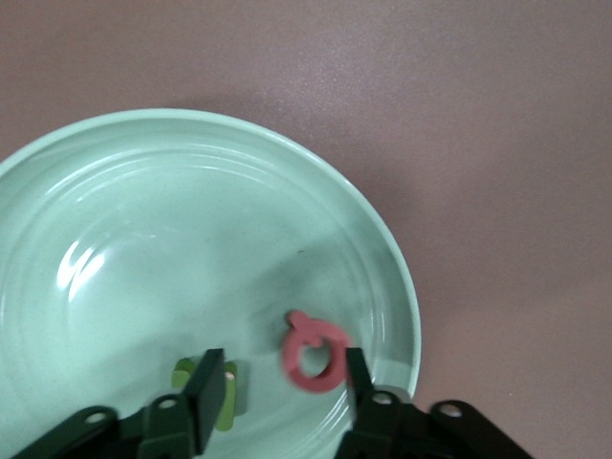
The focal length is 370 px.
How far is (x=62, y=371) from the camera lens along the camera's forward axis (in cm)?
17.1

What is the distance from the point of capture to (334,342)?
17.1 cm

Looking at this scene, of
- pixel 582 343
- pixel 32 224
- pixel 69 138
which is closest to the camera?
pixel 69 138

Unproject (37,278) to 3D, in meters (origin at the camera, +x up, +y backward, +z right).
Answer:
(-0.021, -0.161, -0.119)

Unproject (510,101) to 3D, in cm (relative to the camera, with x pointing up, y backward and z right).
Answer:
(5.7, -16.1, 8.8)

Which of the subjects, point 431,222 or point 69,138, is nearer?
point 69,138

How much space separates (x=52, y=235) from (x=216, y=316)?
7.8 cm

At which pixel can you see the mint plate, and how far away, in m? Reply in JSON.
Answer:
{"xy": [143, 239], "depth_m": 0.161}

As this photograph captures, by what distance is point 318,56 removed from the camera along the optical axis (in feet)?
0.504

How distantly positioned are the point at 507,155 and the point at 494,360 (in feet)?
0.335

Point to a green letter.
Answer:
(228, 394)

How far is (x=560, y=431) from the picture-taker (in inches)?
7.72

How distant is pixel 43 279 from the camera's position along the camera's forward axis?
16.1 centimetres

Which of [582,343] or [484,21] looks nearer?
[484,21]

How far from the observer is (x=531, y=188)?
169mm

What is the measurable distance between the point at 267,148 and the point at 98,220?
81 mm

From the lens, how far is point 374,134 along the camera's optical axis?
161mm

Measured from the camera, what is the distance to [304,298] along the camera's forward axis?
171mm

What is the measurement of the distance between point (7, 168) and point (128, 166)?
4.0cm
